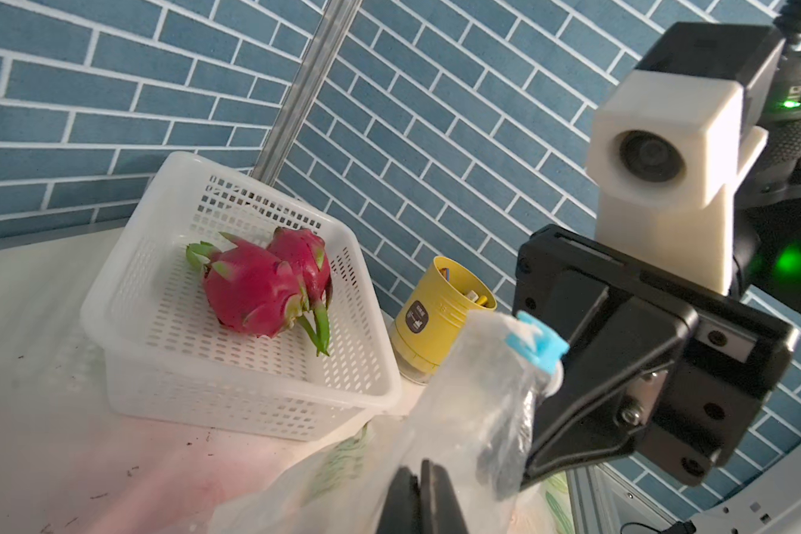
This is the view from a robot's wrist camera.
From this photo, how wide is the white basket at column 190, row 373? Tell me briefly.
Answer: Close to 26.3 centimetres.
